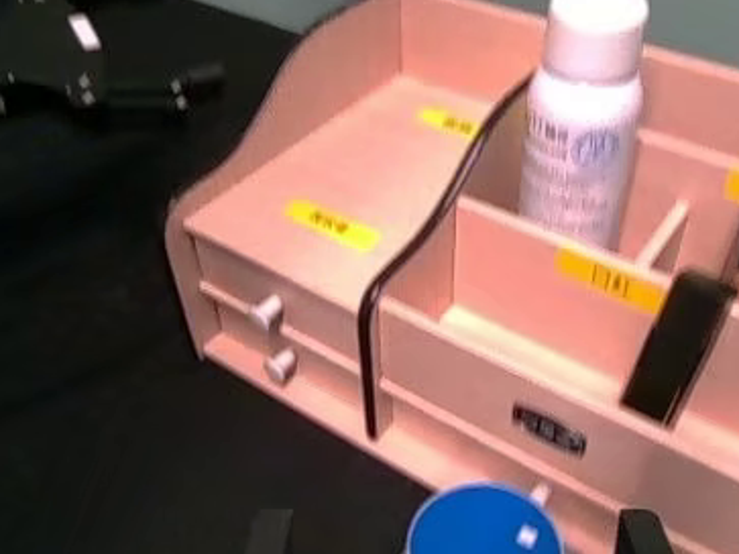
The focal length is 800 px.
> Guess how far the surface at (418, 74) is from the lens. Measure in centimeters. Roughly is fine. Just the number.
46
> Could you figure out which of the surface at (493, 493) and the surface at (656, 200) is farther away?
surface at (656, 200)
> Farther one, the surface at (31, 383) or the surface at (473, 534)?
surface at (31, 383)
> Range to the surface at (459, 463), in centimeters? Roughly is fine. Just the number.
35
> How far off is the surface at (473, 534) from the surface at (459, 463), in centimeters? Roughly is fine. Just the number.
8
> does the surface at (507, 365) sit further than 60 centimeters away from the lens
True or false?
false
